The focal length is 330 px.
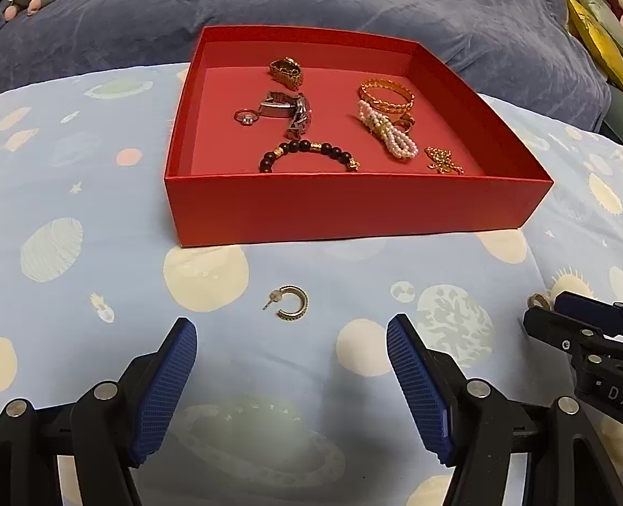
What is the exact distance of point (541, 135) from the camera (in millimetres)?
330

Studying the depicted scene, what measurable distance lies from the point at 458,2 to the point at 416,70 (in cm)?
85.9

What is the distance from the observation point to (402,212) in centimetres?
18.2

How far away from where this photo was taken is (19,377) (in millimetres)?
112

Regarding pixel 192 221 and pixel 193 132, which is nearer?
pixel 192 221

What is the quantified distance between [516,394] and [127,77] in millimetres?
432

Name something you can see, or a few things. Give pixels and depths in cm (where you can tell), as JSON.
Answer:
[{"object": "red box", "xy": [346, 211], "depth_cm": 17.2}, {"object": "planet-print cloth", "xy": [20, 254], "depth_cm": 15.1}, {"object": "gold hoop earring", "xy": [289, 303]}]

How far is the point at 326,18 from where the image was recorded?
0.642 m

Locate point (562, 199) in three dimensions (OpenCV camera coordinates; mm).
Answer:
(246, -49, 259)

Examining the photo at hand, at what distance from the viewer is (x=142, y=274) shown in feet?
0.529

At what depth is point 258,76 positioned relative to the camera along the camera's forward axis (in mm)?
302

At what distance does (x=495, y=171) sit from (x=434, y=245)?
0.108 meters

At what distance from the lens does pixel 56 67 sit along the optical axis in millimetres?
587

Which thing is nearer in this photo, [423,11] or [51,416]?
[51,416]

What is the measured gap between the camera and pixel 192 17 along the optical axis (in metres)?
0.600

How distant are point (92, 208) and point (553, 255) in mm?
333

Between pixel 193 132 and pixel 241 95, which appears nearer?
pixel 193 132

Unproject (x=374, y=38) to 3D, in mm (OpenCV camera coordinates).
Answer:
(72, -232, 308)
